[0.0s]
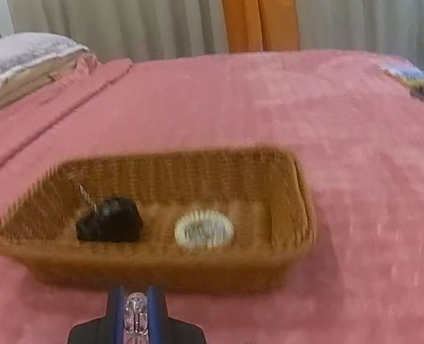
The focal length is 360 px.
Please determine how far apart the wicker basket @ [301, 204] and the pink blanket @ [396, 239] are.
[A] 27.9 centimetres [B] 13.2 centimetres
[B]
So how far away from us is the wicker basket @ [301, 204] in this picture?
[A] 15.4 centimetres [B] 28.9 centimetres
[B]
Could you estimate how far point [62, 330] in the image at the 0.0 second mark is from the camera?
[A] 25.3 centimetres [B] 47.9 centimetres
[A]
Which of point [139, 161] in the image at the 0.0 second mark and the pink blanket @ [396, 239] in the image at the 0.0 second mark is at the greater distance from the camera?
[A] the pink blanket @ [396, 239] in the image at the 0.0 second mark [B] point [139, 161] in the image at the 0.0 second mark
[B]
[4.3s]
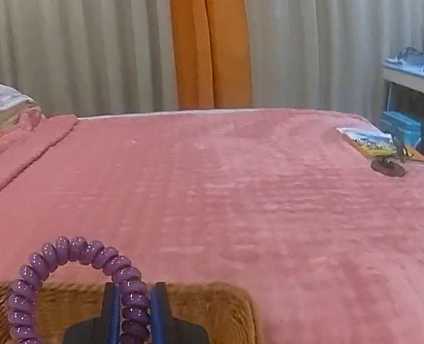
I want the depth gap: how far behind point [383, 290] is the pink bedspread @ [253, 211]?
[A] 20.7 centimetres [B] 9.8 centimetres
[A]
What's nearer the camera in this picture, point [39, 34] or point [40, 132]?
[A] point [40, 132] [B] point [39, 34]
[A]
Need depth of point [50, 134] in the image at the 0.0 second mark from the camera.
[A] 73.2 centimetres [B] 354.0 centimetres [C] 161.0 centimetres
[A]
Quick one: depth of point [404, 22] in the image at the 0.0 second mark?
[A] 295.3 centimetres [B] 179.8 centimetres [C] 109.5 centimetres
[B]
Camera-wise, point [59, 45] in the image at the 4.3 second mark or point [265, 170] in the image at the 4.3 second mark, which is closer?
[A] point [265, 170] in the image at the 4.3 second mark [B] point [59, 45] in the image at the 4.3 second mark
[A]
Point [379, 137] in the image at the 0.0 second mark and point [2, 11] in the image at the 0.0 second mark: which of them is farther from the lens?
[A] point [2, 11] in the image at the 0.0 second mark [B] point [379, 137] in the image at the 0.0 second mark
[A]
